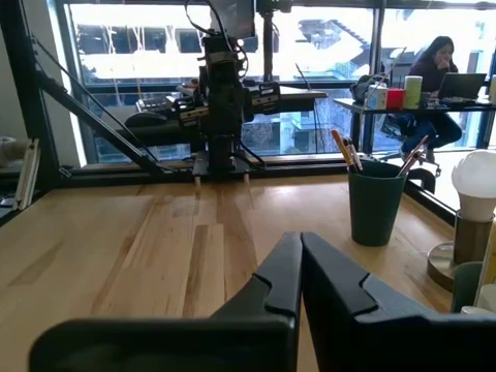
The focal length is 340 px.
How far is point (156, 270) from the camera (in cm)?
42.4
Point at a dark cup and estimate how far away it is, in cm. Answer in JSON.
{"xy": [375, 186], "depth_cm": 43.6}
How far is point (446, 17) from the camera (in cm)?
357.7
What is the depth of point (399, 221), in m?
0.553
